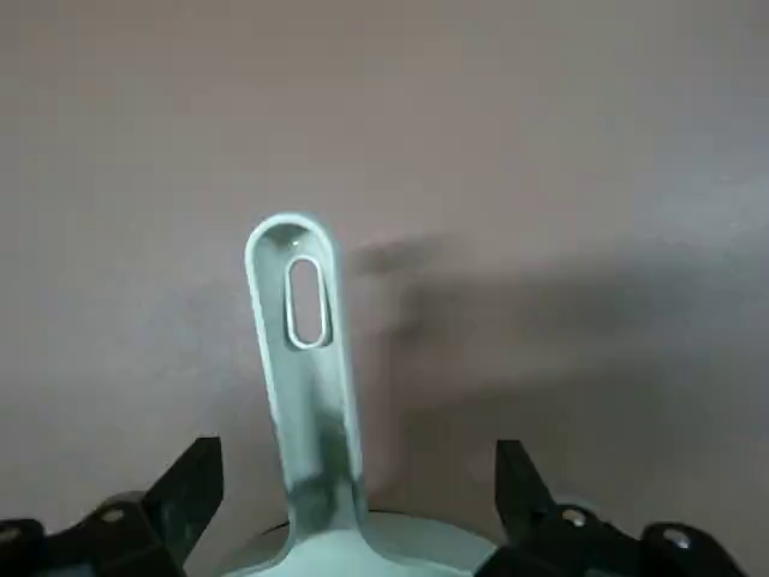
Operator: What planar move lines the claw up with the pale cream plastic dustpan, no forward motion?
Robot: left 1.0 cm; down 4.4 cm
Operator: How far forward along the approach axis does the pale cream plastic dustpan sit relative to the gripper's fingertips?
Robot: ~1.3 cm
